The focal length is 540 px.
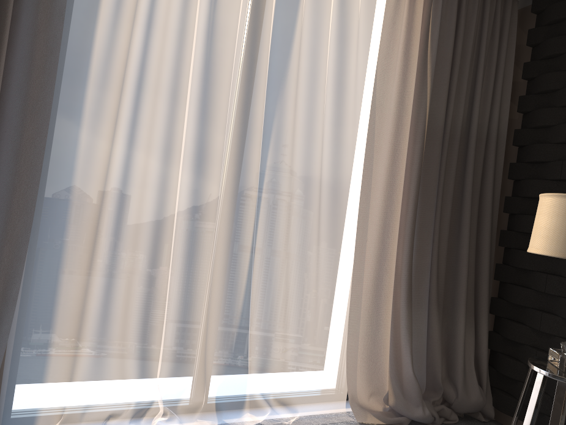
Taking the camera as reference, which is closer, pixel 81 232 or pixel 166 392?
pixel 81 232

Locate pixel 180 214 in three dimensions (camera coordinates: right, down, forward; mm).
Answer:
(-443, 6, 2407)

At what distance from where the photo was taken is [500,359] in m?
2.94

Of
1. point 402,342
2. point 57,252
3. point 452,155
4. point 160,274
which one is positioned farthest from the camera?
point 452,155

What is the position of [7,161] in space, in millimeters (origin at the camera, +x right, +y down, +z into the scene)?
(-950, -176, 1964)

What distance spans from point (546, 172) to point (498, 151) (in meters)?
0.38

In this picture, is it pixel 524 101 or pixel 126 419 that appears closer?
pixel 126 419

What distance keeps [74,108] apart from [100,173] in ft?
0.87

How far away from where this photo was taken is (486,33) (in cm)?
301

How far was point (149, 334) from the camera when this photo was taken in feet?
7.52

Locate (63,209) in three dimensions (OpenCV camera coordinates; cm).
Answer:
(-83, -1, 214)

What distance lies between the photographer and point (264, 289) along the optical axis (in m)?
2.59

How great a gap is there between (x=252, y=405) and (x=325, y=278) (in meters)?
0.70

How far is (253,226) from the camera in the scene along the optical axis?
8.08ft

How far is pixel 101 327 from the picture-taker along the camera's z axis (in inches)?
89.4

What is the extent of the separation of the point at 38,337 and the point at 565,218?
1.99 meters

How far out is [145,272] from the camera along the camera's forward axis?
2.31m

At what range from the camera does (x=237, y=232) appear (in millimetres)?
2470

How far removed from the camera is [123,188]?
2.25 m

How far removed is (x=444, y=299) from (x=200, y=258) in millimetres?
1475

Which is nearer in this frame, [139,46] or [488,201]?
[139,46]

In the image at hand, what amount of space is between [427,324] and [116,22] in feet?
6.93

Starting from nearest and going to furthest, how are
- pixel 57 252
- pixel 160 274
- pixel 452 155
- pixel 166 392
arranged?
pixel 57 252 < pixel 160 274 < pixel 166 392 < pixel 452 155
